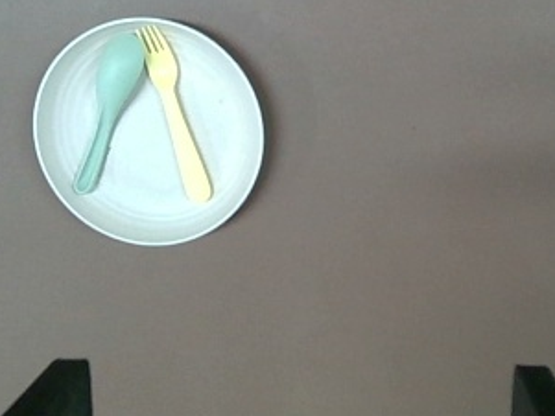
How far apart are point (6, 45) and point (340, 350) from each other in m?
0.408

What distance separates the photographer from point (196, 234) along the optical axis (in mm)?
647

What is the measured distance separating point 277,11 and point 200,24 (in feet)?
0.223

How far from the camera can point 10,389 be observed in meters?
0.740

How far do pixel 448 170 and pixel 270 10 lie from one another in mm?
209

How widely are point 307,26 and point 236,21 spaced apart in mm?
60

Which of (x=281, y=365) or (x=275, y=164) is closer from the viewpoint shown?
(x=275, y=164)

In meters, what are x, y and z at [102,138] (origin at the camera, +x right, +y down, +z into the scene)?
(-0.153, -0.062, 0.644)

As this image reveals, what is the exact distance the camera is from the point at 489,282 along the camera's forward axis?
0.646 metres

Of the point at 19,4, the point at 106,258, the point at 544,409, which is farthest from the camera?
the point at 106,258

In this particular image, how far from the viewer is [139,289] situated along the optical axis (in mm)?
693

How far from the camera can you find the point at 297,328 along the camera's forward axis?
2.241ft

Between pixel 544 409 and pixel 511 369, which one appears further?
pixel 511 369

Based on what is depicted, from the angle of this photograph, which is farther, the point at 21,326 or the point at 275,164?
the point at 21,326

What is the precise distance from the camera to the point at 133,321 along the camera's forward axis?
703 millimetres

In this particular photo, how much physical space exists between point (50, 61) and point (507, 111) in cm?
40.3

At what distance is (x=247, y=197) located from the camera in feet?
2.142

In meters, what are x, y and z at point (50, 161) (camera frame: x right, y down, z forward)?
(-0.198, -0.043, 0.650)

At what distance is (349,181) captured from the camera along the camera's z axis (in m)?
0.635

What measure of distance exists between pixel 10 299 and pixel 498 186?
0.467m

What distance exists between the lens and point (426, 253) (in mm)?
645

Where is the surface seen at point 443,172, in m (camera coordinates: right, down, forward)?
(0.147, -0.032, 0.622)

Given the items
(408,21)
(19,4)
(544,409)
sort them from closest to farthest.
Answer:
(544,409) → (408,21) → (19,4)
